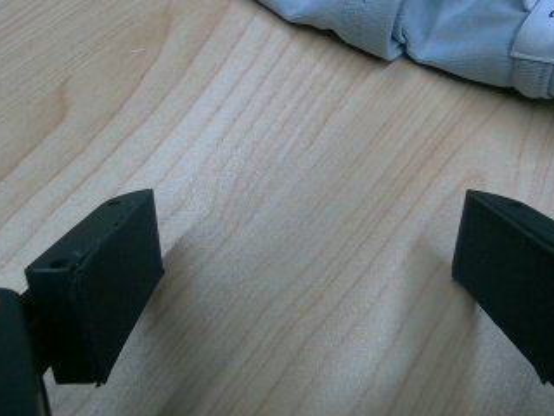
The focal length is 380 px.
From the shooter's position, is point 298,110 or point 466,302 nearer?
point 466,302

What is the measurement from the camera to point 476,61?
129mm

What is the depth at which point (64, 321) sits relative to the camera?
0.204 ft

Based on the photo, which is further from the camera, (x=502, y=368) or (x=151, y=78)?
(x=151, y=78)

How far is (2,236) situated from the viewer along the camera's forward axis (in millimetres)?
104

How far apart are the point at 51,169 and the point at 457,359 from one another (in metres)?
0.127

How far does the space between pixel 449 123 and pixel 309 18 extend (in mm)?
64

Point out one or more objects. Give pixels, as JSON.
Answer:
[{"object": "white neck label", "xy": [549, 40]}]

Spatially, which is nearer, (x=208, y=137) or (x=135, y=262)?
(x=135, y=262)

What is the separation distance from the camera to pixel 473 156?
4.71 inches

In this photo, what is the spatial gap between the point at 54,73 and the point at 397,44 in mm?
124

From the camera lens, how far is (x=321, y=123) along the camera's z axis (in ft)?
0.408

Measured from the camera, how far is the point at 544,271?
0.212 ft

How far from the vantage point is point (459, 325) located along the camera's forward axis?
0.097 metres

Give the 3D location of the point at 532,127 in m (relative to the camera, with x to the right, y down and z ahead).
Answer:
(0.086, -0.027, 0.125)

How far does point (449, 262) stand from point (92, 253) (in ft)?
0.293

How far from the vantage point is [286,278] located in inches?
4.00

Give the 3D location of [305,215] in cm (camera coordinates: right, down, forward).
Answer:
(0.8, 0.2, 11.0)
